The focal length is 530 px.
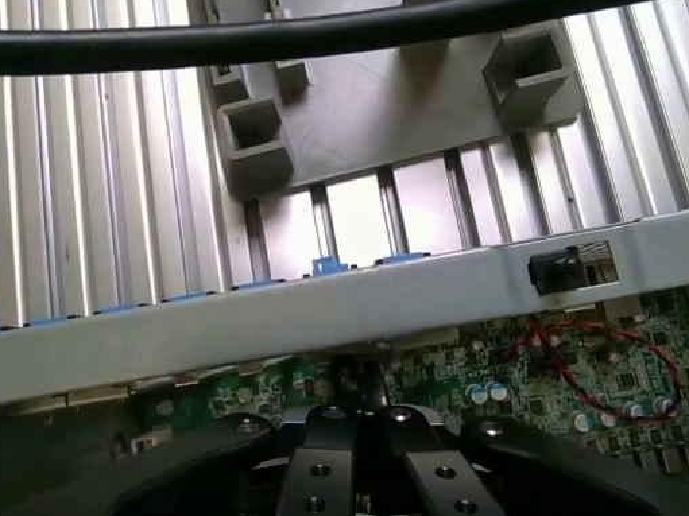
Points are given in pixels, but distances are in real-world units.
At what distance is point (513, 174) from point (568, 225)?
0.136 ft

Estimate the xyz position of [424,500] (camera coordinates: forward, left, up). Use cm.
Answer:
(8.3, -1.2, -3.7)

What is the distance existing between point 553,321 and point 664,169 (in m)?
0.117

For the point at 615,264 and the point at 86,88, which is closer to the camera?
the point at 615,264

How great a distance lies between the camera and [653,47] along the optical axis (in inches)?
12.50

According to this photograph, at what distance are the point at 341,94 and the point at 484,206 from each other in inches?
4.11

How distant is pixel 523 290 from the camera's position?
124 mm

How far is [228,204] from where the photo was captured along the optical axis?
30.5 cm

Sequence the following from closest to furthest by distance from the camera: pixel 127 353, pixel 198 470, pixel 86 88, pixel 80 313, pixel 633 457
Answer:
1. pixel 198 470
2. pixel 127 353
3. pixel 633 457
4. pixel 80 313
5. pixel 86 88

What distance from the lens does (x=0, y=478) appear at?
0.540 feet

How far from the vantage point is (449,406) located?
0.268m

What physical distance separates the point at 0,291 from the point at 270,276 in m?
0.158

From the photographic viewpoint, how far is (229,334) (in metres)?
0.121

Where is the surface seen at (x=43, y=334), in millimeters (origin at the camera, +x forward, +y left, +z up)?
(121, 71, -18)

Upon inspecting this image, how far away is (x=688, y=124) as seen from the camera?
0.310 meters

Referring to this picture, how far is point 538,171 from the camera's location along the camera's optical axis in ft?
1.006

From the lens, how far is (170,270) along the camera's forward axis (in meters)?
0.298

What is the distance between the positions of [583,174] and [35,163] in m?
0.323

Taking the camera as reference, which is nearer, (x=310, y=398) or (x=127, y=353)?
(x=127, y=353)

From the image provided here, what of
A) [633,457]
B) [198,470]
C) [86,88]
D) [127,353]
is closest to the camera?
[198,470]

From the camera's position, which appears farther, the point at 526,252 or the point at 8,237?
the point at 8,237

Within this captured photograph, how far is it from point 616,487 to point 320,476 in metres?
0.048

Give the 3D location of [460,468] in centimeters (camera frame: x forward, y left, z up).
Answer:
(9.4, -2.0, -3.6)
